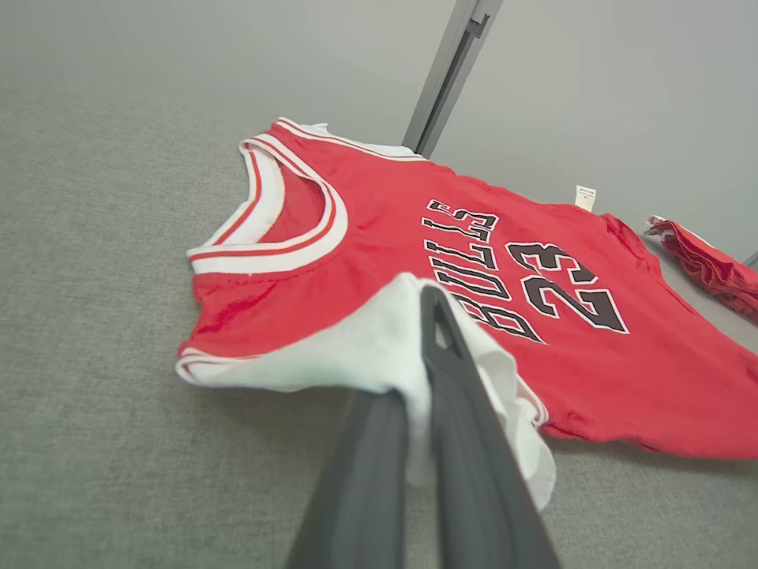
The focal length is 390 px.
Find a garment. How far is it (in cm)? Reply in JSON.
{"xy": [736, 285], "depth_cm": 44.5}
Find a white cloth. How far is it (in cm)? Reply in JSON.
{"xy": [382, 354], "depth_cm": 7.9}
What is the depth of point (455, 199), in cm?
37.8
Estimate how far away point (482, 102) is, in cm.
70.9
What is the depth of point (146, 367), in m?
0.159
